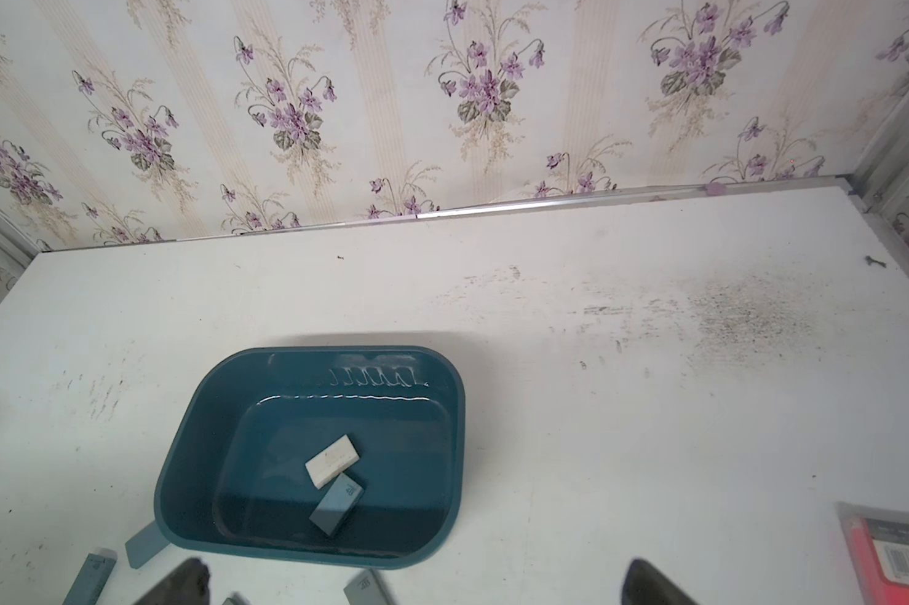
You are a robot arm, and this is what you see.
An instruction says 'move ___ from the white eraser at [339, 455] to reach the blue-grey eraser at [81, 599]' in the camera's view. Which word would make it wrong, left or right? right
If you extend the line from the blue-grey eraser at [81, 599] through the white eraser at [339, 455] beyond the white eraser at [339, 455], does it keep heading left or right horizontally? right
